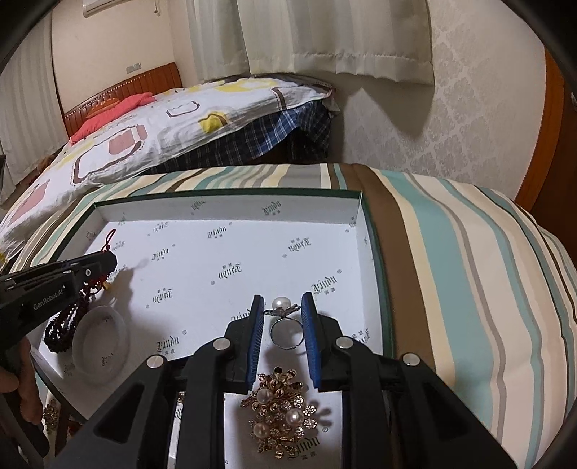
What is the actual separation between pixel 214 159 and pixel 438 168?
2.293 ft

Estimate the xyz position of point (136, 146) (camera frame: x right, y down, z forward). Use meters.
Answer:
(-0.406, -0.282, 0.473)

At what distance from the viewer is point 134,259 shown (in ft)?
0.61

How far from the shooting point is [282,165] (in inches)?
12.54

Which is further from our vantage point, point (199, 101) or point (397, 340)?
point (199, 101)

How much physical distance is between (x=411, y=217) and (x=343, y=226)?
0.07 meters

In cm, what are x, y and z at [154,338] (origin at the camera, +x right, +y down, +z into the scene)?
(-9.1, 6.6, 13.1)

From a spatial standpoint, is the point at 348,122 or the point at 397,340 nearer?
the point at 397,340

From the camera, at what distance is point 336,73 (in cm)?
56.3

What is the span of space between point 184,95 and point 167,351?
113.8 centimetres

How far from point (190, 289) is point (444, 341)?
0.19 m

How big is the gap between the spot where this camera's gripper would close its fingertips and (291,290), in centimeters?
2.5

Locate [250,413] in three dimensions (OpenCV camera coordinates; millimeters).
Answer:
(-17, 93, 98)

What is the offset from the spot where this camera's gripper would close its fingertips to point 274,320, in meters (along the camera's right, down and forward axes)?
(-0.005, 0.011, 0.009)

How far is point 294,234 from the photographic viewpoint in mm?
189

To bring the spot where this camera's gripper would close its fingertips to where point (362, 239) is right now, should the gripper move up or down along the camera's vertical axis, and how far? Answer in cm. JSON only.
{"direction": "up", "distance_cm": 4.3}

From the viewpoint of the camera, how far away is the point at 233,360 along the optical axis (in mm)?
73

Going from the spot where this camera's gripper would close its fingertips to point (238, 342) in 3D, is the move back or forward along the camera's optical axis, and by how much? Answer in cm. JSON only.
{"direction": "back", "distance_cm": 4.7}

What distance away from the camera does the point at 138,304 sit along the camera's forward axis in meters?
0.15

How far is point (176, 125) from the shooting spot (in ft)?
1.71

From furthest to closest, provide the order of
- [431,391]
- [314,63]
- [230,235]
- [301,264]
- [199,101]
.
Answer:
[199,101]
[314,63]
[230,235]
[301,264]
[431,391]

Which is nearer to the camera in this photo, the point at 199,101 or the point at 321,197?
the point at 321,197

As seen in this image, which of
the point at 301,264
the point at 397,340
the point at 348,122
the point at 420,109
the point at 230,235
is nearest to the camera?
the point at 397,340

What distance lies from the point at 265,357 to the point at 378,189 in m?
0.20

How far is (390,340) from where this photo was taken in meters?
0.09

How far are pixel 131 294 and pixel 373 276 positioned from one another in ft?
0.63

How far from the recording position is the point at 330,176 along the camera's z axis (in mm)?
256
